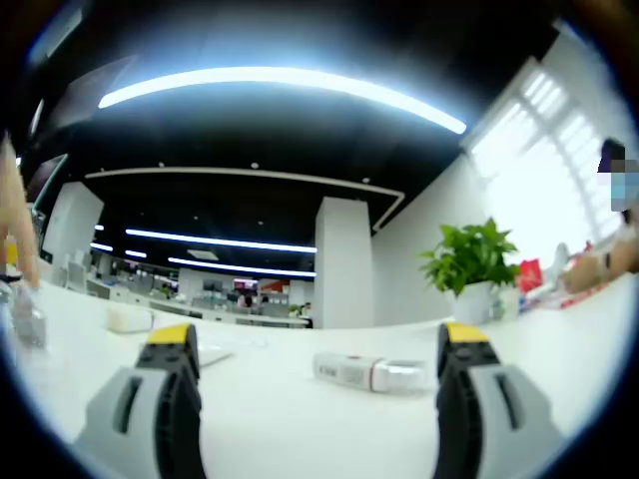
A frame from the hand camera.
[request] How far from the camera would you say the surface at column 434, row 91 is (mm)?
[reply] 1455
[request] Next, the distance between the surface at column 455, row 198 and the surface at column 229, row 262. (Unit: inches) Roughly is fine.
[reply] 189
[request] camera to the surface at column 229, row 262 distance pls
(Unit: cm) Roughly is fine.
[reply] 480
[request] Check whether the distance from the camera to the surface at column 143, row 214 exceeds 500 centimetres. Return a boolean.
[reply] false
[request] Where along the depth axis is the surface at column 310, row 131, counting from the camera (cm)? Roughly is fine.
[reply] 205
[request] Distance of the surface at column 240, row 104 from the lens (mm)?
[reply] 1694
